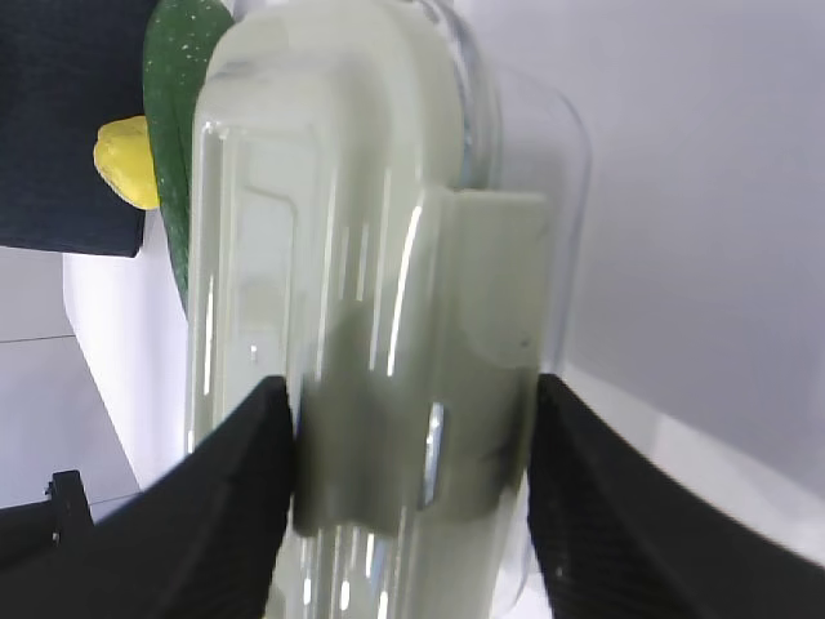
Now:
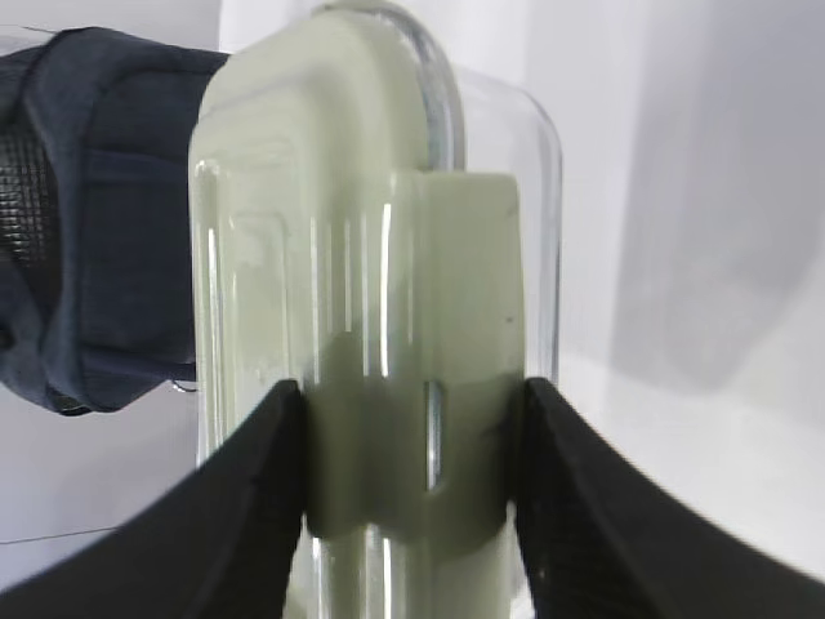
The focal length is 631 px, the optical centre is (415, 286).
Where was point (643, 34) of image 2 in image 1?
out of view
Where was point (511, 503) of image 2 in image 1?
on the gripper
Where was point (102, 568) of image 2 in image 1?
on the gripper
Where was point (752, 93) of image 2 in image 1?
out of view
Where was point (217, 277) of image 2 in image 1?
moved
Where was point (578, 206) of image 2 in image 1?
out of view
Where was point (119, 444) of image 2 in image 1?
out of view
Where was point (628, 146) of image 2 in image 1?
out of view
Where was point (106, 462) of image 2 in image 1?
out of view
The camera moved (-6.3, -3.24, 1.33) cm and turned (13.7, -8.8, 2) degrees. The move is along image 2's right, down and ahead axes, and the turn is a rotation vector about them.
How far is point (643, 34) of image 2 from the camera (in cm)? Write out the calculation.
Match in image 1: out of view, so can't triangulate
Depth by eye ≈ 20.3 cm
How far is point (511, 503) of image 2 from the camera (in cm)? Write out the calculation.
Match in image 1: it moves with the camera, so can't triangulate
Depth by eye ≈ 10.9 cm
